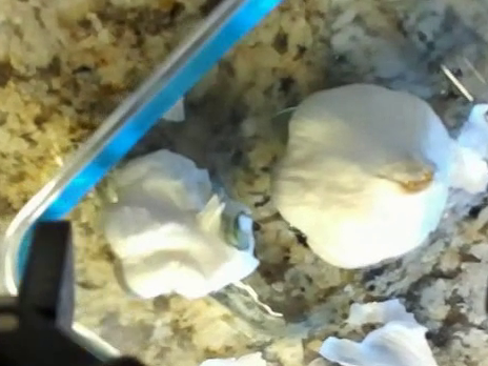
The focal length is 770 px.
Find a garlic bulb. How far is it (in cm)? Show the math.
Pixel: (372, 162)
Edges: (305, 101), (426, 236)
Size in pixels = sqrt((426 - 305)**2 + (236 - 101)**2) = 181 px
Actual size ~ 5.9 cm
Depth = focal length * actual size / size in pixels = 770 * 5.9 / 181 = 25.1 cm
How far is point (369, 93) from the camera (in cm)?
24.8
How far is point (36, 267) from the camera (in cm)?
13.4
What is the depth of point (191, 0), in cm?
25.5
